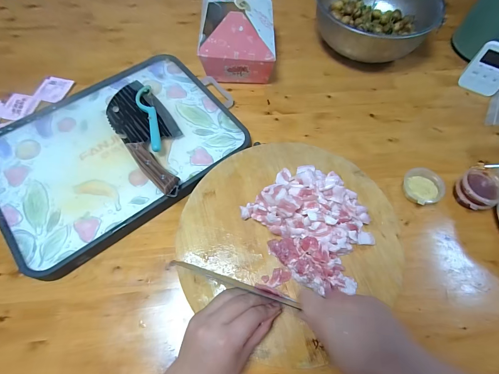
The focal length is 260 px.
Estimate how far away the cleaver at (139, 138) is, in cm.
43.1
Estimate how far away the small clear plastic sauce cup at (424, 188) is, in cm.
42.3
